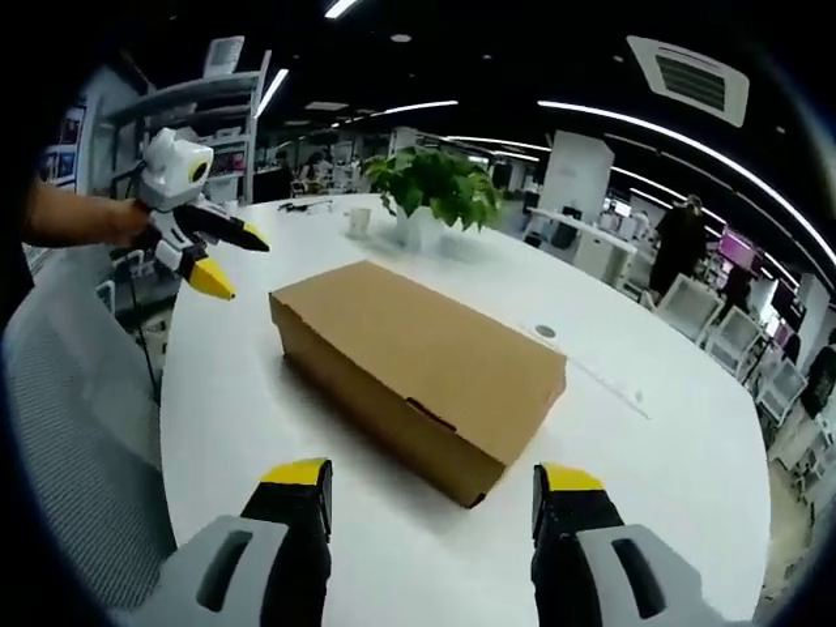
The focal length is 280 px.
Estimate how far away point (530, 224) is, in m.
4.200
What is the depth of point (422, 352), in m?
0.231
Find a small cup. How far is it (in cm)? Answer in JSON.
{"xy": [361, 214], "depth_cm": 76.0}
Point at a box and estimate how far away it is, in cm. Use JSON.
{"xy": [451, 388], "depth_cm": 19.9}
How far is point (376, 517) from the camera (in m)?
0.187
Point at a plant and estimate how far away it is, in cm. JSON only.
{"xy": [422, 176], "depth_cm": 58.7}
